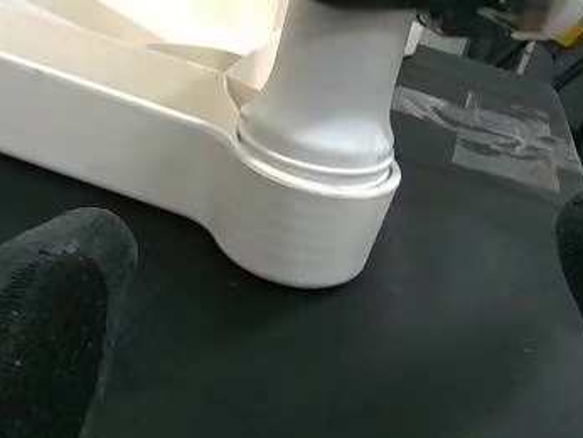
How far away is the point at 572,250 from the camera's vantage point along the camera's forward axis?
9.5 centimetres

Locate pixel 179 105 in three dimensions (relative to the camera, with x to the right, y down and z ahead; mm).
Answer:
(-40, -41, 246)

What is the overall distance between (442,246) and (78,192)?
0.482 feet

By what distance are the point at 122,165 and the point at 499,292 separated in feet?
0.495

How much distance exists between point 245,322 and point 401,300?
0.062 meters

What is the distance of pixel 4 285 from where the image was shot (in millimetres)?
74

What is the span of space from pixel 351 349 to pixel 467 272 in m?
0.077

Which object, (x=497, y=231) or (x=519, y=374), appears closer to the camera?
(x=519, y=374)

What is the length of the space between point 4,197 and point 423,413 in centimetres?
15.8

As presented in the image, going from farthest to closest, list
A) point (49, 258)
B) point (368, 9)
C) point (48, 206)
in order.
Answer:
point (48, 206) → point (368, 9) → point (49, 258)

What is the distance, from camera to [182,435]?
0.178 metres

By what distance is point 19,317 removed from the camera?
0.233 feet

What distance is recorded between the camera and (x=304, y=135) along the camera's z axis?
20.9 centimetres

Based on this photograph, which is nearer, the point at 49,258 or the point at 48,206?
the point at 49,258

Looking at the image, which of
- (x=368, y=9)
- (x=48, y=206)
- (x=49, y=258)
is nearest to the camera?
(x=49, y=258)

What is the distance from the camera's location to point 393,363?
8.75 inches

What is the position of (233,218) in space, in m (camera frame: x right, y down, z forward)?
(-0.019, 0.000, 0.230)

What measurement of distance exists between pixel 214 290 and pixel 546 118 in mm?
376

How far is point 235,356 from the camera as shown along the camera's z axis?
0.678 feet

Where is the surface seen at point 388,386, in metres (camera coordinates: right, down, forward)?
(0.030, 0.050, 0.213)

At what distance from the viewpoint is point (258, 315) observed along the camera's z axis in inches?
8.84

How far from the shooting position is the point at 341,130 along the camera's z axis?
0.687 ft
